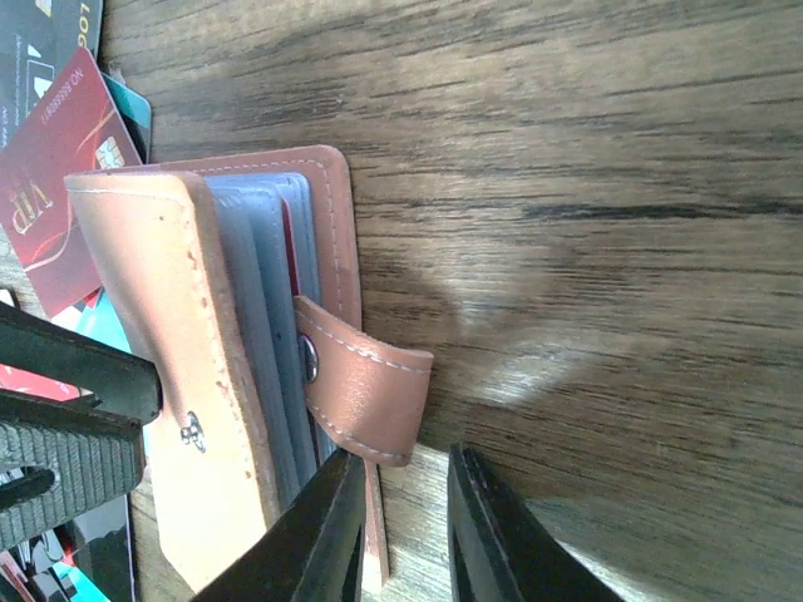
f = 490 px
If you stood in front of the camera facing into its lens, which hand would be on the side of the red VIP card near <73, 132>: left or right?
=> Right.
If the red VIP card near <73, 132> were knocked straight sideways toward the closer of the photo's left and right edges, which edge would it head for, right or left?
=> Left.
